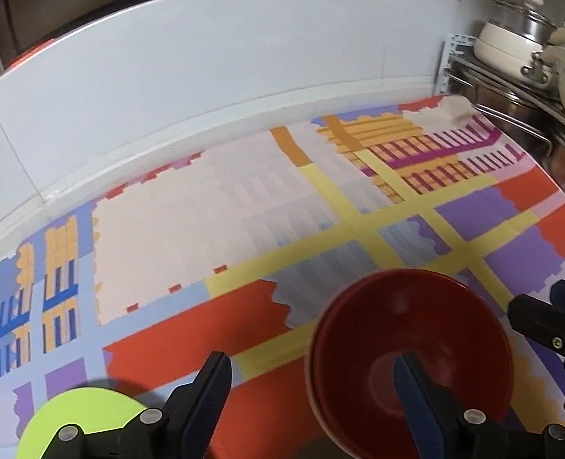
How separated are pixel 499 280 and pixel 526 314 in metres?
0.196

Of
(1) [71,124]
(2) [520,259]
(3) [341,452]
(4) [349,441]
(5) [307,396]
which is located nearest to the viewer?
(4) [349,441]

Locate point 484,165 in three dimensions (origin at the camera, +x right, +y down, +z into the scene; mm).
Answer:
(309, -114, 402)

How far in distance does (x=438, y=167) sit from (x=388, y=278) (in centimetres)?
29.4

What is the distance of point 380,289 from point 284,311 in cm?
10.7

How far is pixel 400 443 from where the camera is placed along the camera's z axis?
0.434ft

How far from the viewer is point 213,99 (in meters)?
0.403

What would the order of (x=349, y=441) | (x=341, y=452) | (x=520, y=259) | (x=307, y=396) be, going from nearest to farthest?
(x=349, y=441)
(x=341, y=452)
(x=307, y=396)
(x=520, y=259)

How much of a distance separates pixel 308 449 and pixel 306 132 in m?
0.407

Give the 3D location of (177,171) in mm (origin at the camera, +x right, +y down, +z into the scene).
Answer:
(-144, -82, 402)

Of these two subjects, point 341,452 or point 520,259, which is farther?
point 520,259

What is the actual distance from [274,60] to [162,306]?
354 mm

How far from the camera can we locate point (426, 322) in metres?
0.180

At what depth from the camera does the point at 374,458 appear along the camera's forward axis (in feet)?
0.373

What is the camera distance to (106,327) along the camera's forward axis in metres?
0.260

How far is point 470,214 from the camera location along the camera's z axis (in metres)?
0.328

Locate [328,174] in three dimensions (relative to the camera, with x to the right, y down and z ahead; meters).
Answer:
(0.058, -0.071, 0.386)

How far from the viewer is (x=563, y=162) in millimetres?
344

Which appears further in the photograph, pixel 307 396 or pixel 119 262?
pixel 119 262

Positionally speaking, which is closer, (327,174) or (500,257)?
(500,257)

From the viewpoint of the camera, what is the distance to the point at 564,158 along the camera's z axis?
33.8cm

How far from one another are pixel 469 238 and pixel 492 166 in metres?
0.195

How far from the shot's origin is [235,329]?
25.1cm
